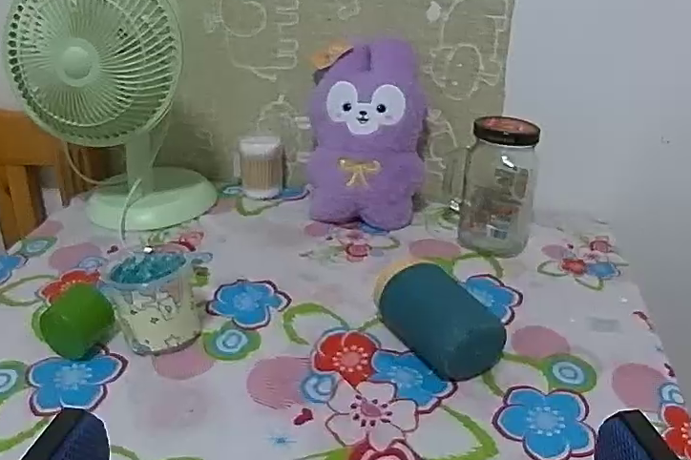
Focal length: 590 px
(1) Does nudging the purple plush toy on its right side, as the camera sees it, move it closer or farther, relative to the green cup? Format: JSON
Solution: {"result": "closer"}
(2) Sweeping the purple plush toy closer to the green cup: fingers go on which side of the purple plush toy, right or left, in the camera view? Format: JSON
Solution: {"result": "right"}
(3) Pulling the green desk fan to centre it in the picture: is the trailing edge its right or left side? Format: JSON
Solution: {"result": "left"}
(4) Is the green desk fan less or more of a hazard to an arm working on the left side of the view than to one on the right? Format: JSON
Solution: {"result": "more"}
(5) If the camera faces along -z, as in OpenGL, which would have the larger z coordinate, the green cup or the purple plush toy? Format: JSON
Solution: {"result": "the green cup"}
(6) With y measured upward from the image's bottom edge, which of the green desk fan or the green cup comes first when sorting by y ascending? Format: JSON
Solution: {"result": "the green cup"}
